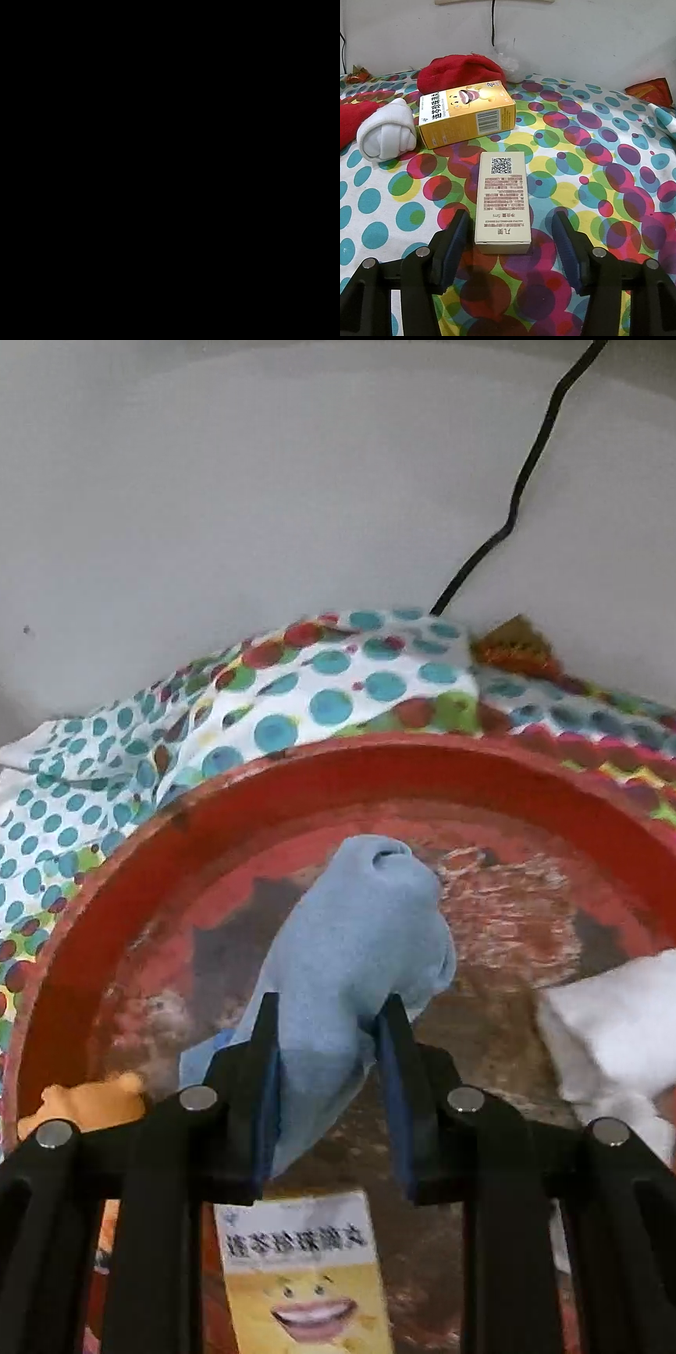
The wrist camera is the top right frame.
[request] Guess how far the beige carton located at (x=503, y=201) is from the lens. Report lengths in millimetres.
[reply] 101
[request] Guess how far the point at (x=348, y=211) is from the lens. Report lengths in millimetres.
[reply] 121
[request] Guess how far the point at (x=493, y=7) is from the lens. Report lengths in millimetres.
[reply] 188
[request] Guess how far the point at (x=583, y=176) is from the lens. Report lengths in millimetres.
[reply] 147
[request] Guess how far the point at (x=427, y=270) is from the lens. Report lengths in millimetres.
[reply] 67
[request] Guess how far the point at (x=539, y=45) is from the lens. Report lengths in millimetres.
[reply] 224
